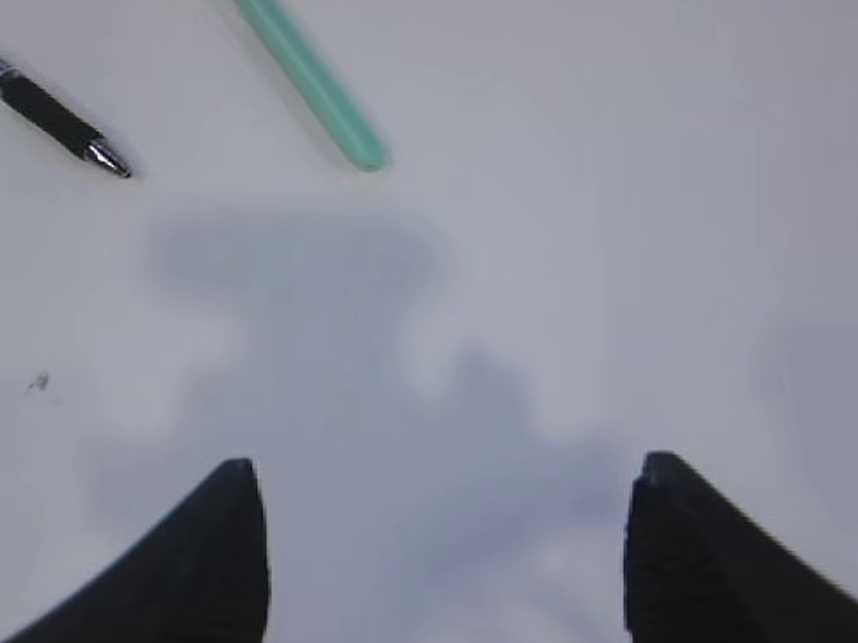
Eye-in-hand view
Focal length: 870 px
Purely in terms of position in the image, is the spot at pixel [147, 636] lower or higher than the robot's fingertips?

Lower.

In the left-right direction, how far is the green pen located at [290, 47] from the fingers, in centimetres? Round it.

Left: 5cm.

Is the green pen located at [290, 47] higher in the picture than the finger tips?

Yes.

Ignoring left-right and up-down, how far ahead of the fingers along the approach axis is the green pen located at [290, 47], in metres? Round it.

0.22m.

